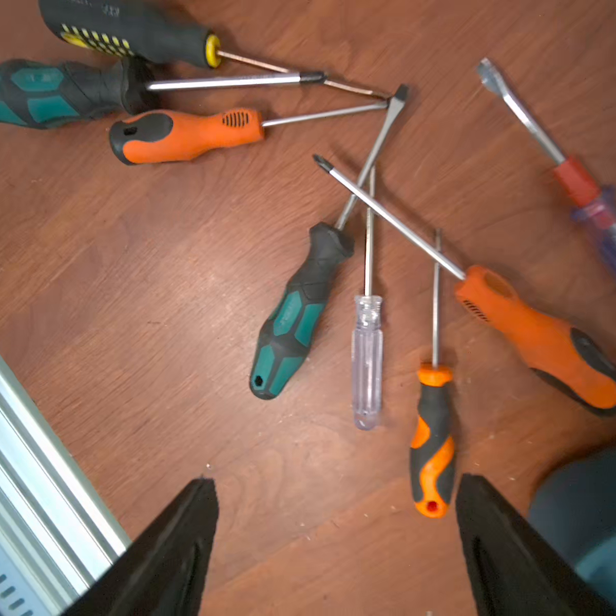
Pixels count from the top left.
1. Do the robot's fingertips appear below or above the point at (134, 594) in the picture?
Above.
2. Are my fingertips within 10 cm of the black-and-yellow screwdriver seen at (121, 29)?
No.
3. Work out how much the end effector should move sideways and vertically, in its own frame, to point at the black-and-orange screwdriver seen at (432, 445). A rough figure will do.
Right by 5 cm / down by 6 cm.
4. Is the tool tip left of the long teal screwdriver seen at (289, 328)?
No.
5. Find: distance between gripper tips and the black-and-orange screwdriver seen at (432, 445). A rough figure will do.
11 cm.
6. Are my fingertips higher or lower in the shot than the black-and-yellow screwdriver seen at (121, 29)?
Lower.
